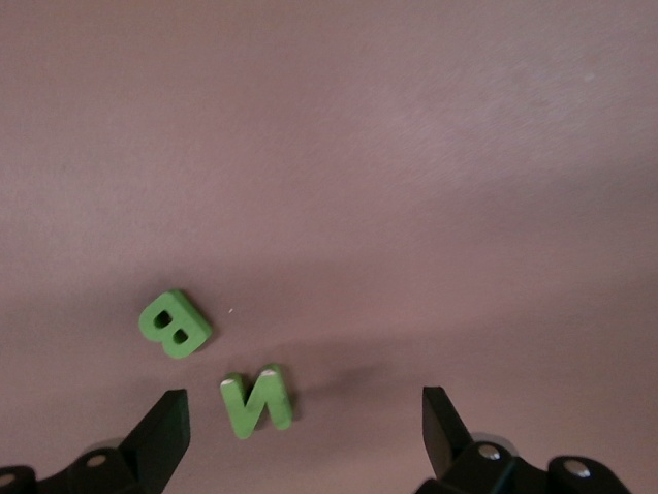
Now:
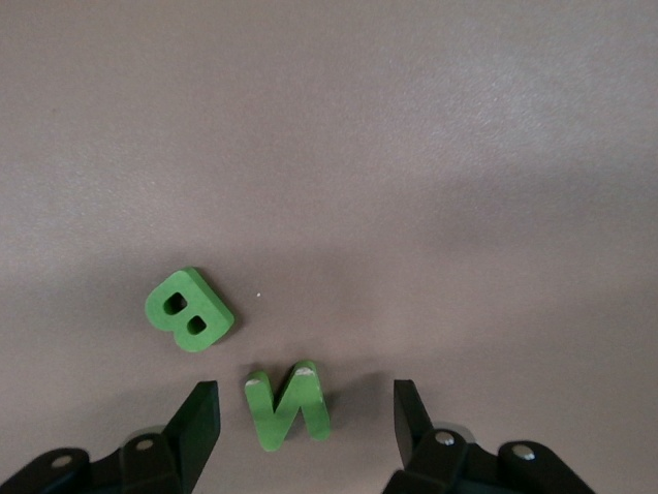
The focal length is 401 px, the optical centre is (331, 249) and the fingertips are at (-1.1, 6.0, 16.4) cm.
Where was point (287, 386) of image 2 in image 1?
[254, 384]
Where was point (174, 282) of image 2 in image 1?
[161, 302]
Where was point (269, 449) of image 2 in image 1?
[242, 437]
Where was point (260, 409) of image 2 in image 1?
[233, 404]
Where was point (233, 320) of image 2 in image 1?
[211, 332]
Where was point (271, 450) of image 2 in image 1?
[243, 438]
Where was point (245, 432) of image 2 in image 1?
[222, 423]
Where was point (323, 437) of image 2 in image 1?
[285, 427]
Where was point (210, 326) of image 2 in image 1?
[191, 337]
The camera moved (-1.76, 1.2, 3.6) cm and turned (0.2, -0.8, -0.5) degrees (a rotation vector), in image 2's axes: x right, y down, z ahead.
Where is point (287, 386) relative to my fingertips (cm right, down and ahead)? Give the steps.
Match in image 1: (254, 384)
Lens distortion: small
Corrected for the turn = (254, 384) rotated by (-0.2, 0.8, 0.5) degrees = (259, 385)
Parallax in x = 259 − 287 = -28 px
Pixels from centre = 259 − 331 = -72 px
Depth = (focal length × move right − pixels from centre × move ahead) ÷ parallax = (401 × (-1.76) − (-72) × 3.6) ÷ (-28) = (-705.76 − (-259.2)) ÷ (-28) = -446.56 ÷ (-28) = 15.9 cm
Right of the camera = (x − centre x) × depth ÷ focal length = (287 − 331) × 15.9 ÷ 401 = -1.7 cm
Down from the camera = (y − centre y) × depth ÷ focal length = (386 − 249) × 15.9 ÷ 401 = 5.4 cm
From the fingertips = (right, down, depth) − fingertips = (-1.7, 5.4, 15.9) − (-1.1, 6.0, 16.4) = (-0.6, -0.6, -0.5) cm
Between the fingers? yes
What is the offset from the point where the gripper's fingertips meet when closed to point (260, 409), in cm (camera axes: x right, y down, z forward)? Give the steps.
Match in image 1: (233, 404)
Lens distortion: small
Corrected for the turn = (233, 404) rotated by (-0.2, 0.8, 0.5) degrees = (237, 404)
Parallax in x = 237 − 260 = -23 px
Pixels from centre = 237 − 331 = -94 px
Depth = (focal length × move right − pixels from centre × move ahead) ÷ parallax = (401 × (-1.76) − (-94) × 3.6) ÷ (-23) = (-705.76 − (-338.4)) ÷ (-23) = -367.36 ÷ (-23) = 16.0 cm
Right of the camera = (x − centre x) × depth ÷ focal length = (260 − 331) × 16.0 ÷ 401 = -2.8 cm
Down from the camera = (y − centre y) × depth ÷ focal length = (409 − 249) × 16.0 ÷ 401 = 6.4 cm
From the fingertips = (right, down, depth) − fingertips = (-2.8, 6.4, 16.0) − (-1.1, 6.0, 16.4) = (-1.7, 0.4, -0.4) cm
Between the fingers? yes
